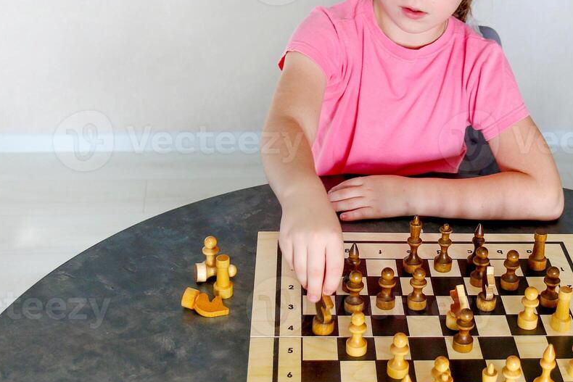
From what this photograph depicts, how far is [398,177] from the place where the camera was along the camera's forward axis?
5.16ft

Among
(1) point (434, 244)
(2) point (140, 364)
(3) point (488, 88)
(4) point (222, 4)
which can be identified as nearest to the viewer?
(2) point (140, 364)

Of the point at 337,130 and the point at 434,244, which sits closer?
the point at 434,244

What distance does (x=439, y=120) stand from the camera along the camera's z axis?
6.16 ft

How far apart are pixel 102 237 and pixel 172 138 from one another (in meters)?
0.70

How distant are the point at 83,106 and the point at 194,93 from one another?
16.7 inches

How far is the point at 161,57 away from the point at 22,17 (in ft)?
1.67

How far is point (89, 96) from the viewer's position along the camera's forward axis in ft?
11.0

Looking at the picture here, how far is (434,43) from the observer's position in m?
1.87

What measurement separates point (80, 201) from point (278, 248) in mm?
1822

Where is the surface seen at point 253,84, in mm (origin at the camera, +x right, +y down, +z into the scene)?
(-125, -407, 3359)

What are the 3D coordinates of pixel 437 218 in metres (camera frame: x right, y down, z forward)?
(0.26, 0.05, 1.53)

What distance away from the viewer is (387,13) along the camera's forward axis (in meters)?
1.85

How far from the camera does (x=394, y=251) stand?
143cm

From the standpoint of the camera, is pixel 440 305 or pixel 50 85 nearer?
pixel 440 305

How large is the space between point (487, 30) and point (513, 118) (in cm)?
43

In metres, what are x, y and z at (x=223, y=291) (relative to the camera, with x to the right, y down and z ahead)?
(-0.09, 0.15, 1.31)

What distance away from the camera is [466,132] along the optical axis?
1.99m

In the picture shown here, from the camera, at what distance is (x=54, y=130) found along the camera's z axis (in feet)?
11.2

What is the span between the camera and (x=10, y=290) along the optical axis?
2614mm

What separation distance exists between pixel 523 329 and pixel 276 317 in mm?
354

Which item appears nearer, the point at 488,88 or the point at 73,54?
the point at 488,88

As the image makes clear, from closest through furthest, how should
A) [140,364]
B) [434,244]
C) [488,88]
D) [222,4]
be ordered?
[140,364] → [434,244] → [488,88] → [222,4]
